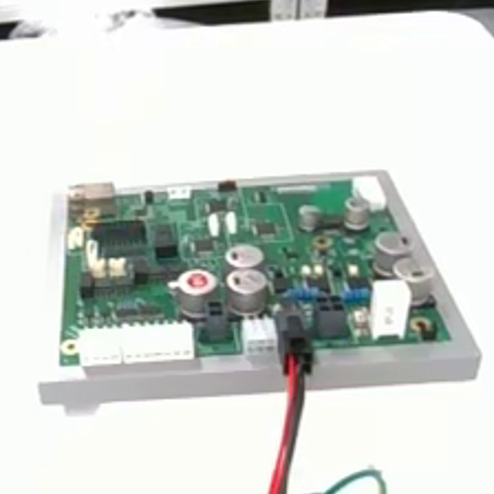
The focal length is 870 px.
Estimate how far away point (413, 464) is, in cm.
53.1
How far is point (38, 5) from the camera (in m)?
2.550
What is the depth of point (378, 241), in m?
0.432
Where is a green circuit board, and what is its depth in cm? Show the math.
Pixel: (113, 259)
Edges: (64, 276), (373, 266)
Size in pixels = √((373 - 64)² + (276 - 266)²) = 309 px
Actual size ≈ 15.8 cm
Depth = focal length × actual size / size in pixels = 870 × 15.8 / 309 = 44.5 cm
